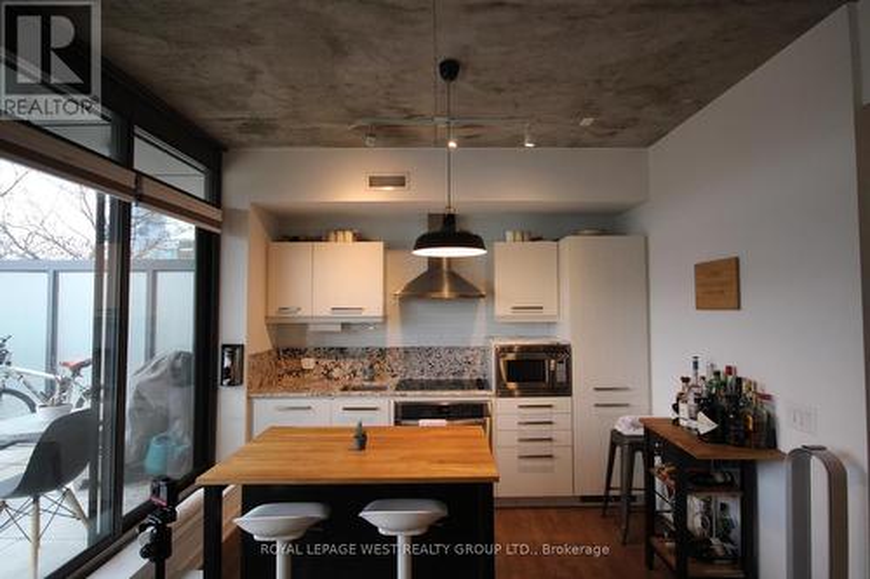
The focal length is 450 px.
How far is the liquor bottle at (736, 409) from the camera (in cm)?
241.8
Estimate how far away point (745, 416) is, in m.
2.42
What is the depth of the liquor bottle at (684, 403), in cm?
282.2
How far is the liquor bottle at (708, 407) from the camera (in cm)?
248.4
